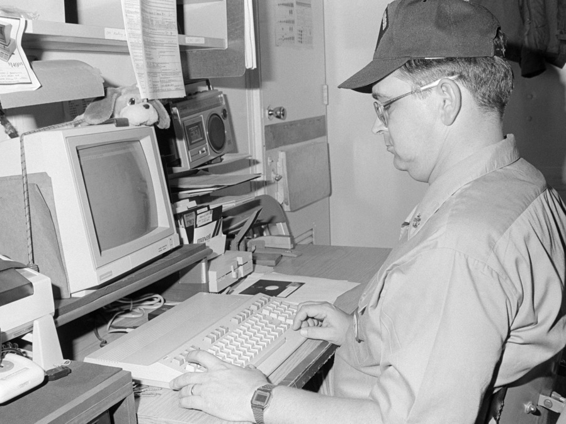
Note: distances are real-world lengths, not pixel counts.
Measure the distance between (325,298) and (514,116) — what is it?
1886 mm

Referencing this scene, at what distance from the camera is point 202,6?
2.05 meters

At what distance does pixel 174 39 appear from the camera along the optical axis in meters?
1.65

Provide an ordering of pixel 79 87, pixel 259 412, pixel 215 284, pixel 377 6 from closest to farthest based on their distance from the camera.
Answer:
pixel 259 412 < pixel 79 87 < pixel 215 284 < pixel 377 6

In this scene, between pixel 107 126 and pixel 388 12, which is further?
pixel 107 126

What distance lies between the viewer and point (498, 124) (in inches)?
42.8

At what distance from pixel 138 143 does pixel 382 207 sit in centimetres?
203

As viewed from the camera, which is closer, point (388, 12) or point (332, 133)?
point (388, 12)

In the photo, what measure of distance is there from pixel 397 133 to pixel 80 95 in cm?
73

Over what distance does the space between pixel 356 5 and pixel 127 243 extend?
2213 mm

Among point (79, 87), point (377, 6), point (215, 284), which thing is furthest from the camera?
point (377, 6)

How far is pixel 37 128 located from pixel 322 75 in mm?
1914

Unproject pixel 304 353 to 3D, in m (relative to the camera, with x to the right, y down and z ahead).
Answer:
(0.04, 0.30, 1.29)

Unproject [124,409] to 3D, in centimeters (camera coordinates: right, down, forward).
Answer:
(-26, 33, 102)

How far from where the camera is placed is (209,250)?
1.70m

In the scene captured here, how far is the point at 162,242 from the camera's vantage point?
1535 mm

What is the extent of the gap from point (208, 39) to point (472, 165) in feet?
3.40

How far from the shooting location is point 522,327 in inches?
37.6

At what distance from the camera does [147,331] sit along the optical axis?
1357 millimetres

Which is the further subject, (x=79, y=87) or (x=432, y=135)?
(x=79, y=87)

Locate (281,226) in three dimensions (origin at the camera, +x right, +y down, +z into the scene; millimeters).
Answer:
(-7, 54, 2268)

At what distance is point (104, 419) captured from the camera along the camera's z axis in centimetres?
100

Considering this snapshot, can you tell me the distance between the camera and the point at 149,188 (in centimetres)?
152
